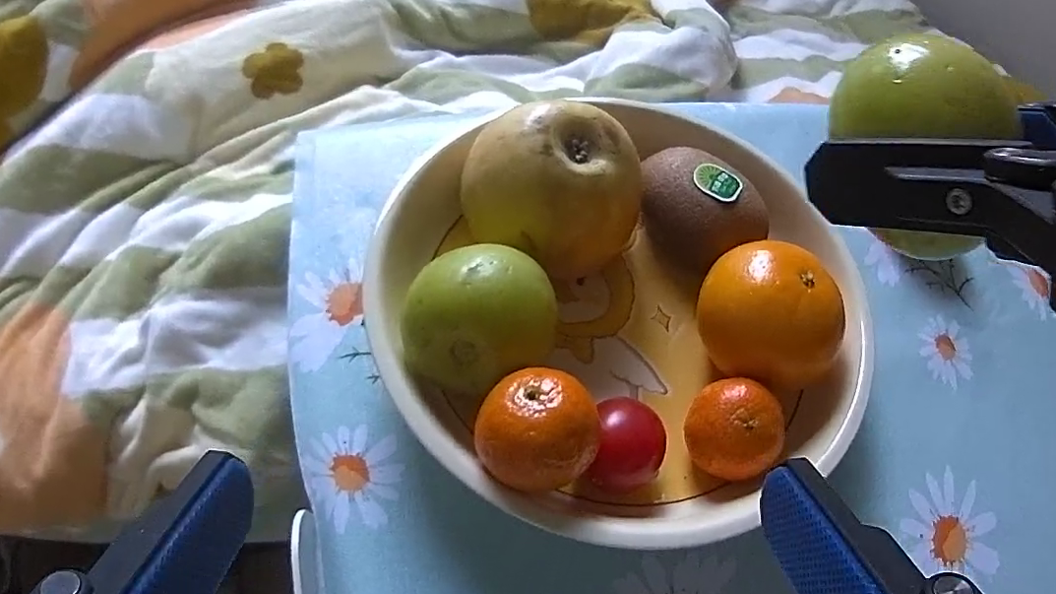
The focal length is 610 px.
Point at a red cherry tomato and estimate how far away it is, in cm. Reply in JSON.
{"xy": [628, 442], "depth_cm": 18.6}
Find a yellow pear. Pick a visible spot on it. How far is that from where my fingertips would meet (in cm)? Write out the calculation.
Where the fingertips would meet: pixel (507, 443), depth ≈ 13.1 cm
Yellow pear: pixel (554, 186), depth ≈ 20.8 cm
Forward = object depth - fingertip depth = 20.8 - 13.1 = 7.7 cm
Right of the fingertips ≈ 1.6 cm
Down from the fingertips ≈ -6.9 cm
Total distance = √(forward² + right² + down²) = √(7.7² + 1.6² + (-6.9)²) = 10.5 cm
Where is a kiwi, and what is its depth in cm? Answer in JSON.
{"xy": [697, 206], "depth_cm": 23.5}
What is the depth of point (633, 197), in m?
0.225
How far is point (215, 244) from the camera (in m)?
0.445
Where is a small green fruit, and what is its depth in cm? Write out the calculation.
Location: (480, 319)
Edges: (403, 360), (546, 277)
Apparent size = √((546 - 403)² + (360 - 277)²) = 165 px
Real size ≈ 5.4 cm
Depth = focal length × real size / apparent size = 610 × 5.4 / 165 = 20.0 cm
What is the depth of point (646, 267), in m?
0.256
